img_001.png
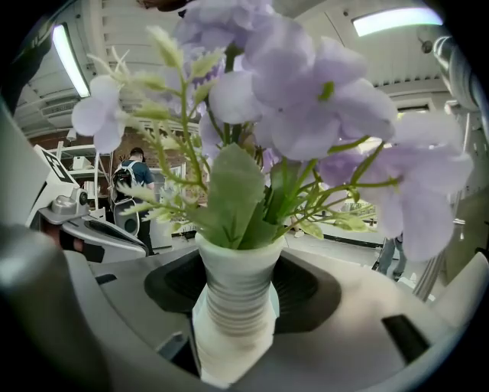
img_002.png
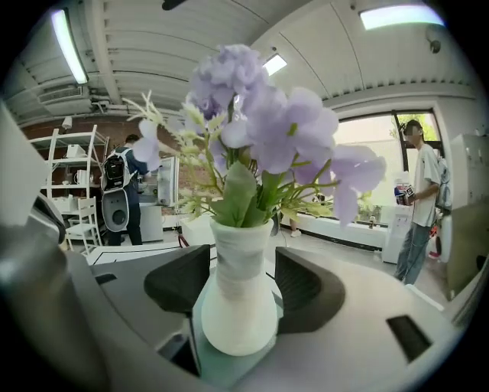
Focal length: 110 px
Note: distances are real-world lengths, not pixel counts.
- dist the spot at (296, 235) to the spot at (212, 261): 2.43 metres
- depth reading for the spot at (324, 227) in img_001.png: 2.09 metres
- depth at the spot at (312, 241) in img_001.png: 2.03 metres
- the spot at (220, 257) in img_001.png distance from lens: 0.06 metres
